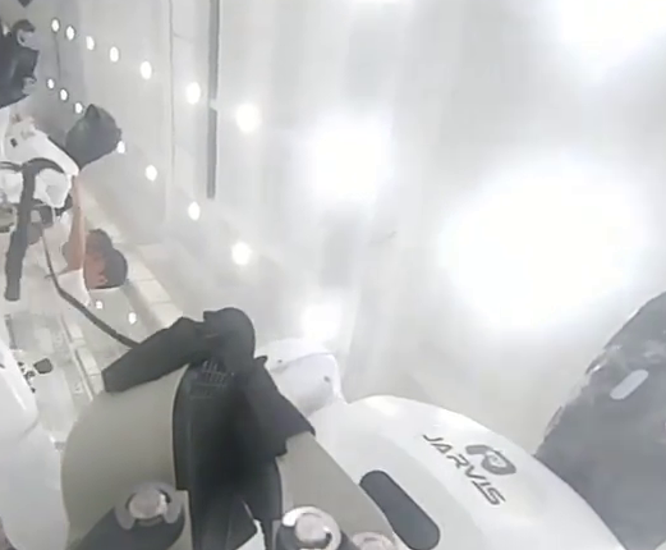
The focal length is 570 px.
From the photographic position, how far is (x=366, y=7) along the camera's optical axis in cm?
488.0

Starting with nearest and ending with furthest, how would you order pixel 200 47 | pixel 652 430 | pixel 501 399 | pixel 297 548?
1. pixel 297 548
2. pixel 652 430
3. pixel 501 399
4. pixel 200 47

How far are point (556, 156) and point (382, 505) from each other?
3.900 m

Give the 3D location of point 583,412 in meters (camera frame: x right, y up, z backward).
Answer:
(0.221, -0.131, -0.543)

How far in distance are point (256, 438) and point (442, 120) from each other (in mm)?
4670

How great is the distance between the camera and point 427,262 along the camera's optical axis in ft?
15.724

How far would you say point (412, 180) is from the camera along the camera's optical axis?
4863 millimetres

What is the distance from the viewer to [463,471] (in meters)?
0.378

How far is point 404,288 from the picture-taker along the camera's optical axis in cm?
498.1

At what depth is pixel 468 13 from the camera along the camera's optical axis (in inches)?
172.09

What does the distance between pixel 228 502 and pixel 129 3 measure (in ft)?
24.624

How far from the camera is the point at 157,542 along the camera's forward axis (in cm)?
7.7

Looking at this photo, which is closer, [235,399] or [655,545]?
[235,399]

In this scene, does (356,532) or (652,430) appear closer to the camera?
(356,532)

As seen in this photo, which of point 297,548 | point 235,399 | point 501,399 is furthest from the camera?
point 501,399

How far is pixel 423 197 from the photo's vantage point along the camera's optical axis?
478.3 centimetres

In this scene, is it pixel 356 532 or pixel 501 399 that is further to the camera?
pixel 501 399

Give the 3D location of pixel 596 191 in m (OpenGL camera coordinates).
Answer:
(1.483, 0.416, -3.786)

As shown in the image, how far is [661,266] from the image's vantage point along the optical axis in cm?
352.5

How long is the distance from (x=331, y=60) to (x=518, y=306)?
248.7 centimetres

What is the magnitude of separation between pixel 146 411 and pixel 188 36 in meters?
6.702

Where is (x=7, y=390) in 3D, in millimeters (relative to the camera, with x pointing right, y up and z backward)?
(-222, -78, -349)

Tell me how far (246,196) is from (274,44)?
1358mm
